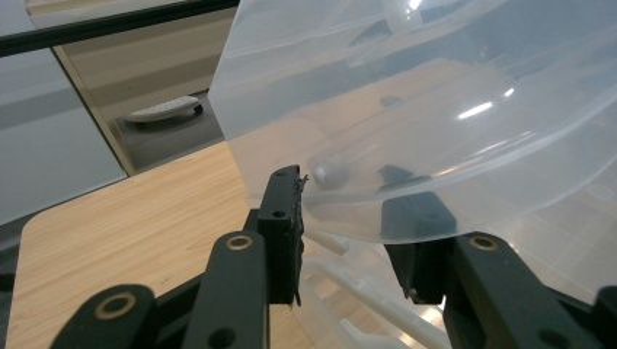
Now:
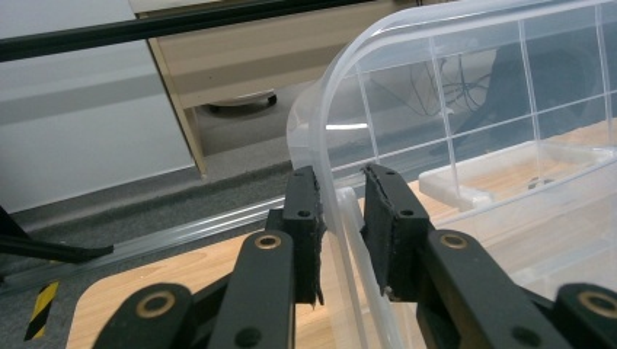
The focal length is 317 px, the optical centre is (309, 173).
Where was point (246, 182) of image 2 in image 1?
hidden
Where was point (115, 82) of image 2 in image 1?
[26, 100]
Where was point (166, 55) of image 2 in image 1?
[79, 69]
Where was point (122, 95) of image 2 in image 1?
[37, 113]
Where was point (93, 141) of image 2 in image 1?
[10, 165]
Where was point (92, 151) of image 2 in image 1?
[9, 176]
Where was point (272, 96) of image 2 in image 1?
[197, 106]
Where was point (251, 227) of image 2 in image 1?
hidden
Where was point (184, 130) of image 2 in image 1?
[109, 142]
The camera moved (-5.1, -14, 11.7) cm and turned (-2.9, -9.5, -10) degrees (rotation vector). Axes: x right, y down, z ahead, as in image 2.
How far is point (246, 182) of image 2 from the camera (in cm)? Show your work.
In image 1: hidden, so can't triangulate
Depth by eye ≈ 134.4 cm
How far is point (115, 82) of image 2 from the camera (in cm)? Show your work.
In image 1: (26, 100)
Lens distortion: small
With the camera's turn undone = (26, 100) rotated by (2.9, 9.5, 10) degrees = (121, 53)
Parallax in y = 53 - 82 = -29 px
Pixels from centre = 53 - 173 = -120 px
Depth = (focal length × move down - pixels from centre × move ahead) / parallax = (317 × (-14) - (-120) × 11.7) / (-29) = (-4438 - (-1404)) / (-29) = -3034 / (-29) = 104.6 cm
